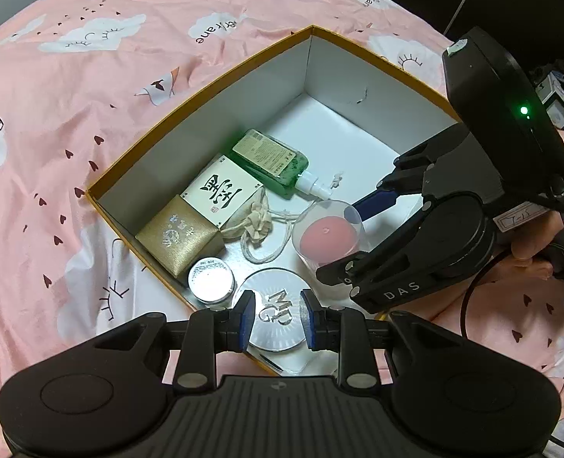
Input: What's farther from the viewpoint: the spot at (x=156, y=158) or the spot at (x=415, y=377)?
Output: the spot at (x=156, y=158)
Input: Quick one: depth of the spot at (x=270, y=342)?
Output: 233 mm
Input: In terms of distance from the camera, does the spot at (x=406, y=84) exceed the spot at (x=405, y=362)? (yes/no)
Output: yes
